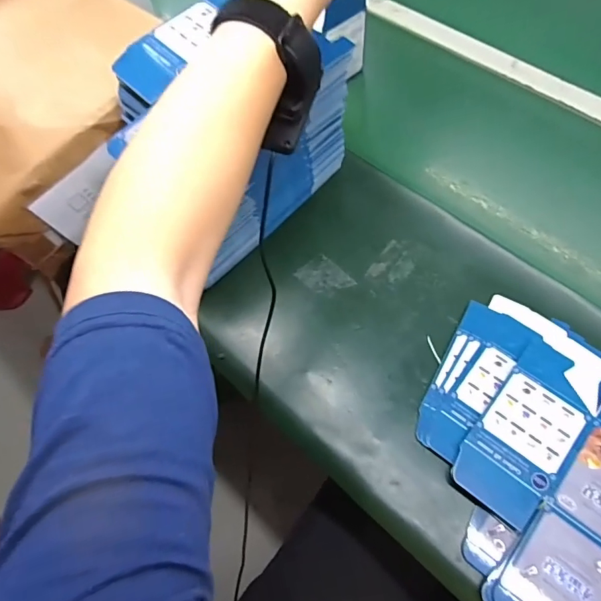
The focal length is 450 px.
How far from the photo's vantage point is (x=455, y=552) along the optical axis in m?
0.375

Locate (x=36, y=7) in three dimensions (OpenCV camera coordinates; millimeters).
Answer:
(-329, -367, 583)

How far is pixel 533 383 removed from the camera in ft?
1.360

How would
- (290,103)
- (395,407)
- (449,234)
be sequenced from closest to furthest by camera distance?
(290,103)
(395,407)
(449,234)

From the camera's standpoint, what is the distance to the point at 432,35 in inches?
26.52

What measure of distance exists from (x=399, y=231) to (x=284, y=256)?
138mm

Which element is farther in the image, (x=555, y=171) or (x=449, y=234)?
(x=555, y=171)

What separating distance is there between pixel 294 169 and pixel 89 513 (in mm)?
422

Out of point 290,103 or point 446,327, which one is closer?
point 290,103

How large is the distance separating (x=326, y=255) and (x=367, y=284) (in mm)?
61

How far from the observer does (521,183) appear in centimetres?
79.2

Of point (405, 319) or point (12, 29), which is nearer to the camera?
point (405, 319)

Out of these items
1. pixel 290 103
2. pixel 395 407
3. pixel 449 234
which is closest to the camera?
pixel 290 103

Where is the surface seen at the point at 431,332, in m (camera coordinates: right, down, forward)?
(0.140, 0.035, 0.468)

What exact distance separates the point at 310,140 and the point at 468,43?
34.0 cm

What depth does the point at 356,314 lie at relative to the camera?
48.5cm

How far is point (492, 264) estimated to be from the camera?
48.7 cm

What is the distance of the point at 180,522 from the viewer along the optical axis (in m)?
0.173

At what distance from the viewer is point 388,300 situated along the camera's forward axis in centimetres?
48.9

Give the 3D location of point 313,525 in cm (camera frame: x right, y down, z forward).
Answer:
(1.7, 27.0, 52.5)

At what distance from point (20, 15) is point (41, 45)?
0.220 feet

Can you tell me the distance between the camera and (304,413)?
1.459 ft

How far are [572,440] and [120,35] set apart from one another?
657 mm
